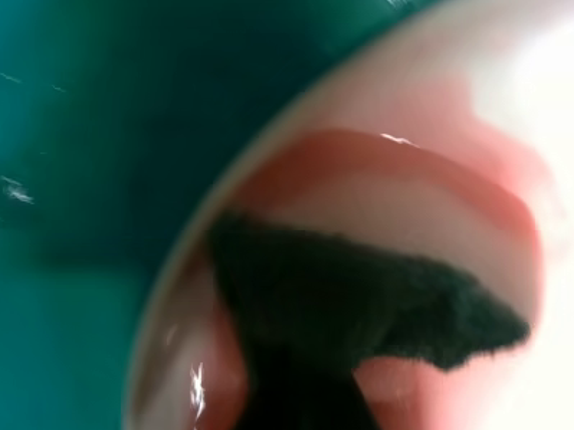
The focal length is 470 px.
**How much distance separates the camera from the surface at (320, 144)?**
About 3.5 in.

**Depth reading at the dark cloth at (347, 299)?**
About 3.6 in.

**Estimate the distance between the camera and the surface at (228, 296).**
About 3.8 in.

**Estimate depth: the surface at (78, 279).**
About 3.9 in.

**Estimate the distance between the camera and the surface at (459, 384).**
About 4.2 in.

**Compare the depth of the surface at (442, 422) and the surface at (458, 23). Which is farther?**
The surface at (442, 422).

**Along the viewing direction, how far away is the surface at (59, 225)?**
About 3.7 in.

